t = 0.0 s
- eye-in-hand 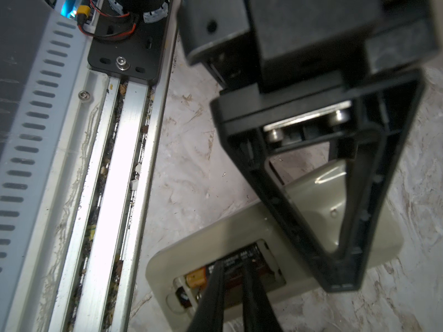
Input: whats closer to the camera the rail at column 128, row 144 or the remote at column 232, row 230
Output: The remote.
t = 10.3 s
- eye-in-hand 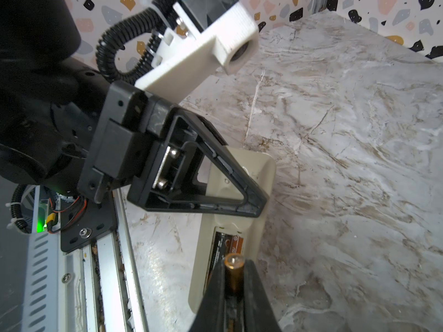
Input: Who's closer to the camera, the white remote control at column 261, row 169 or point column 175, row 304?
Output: The white remote control at column 261, row 169.
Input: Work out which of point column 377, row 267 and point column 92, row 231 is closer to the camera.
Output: Point column 377, row 267.
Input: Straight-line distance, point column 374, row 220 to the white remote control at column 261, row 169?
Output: Approx. 219 millimeters.
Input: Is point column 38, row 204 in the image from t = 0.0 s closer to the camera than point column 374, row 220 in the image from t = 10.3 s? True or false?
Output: True.
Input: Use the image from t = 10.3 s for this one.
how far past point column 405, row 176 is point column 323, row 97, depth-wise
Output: Approx. 107 millimeters.
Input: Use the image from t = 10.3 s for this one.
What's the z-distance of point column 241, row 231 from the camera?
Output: Approx. 137 millimeters.
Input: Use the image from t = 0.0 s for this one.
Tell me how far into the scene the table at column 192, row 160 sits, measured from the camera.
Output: Approx. 224 millimeters.
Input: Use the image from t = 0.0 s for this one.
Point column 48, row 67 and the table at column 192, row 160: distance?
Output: Approx. 174 millimeters.
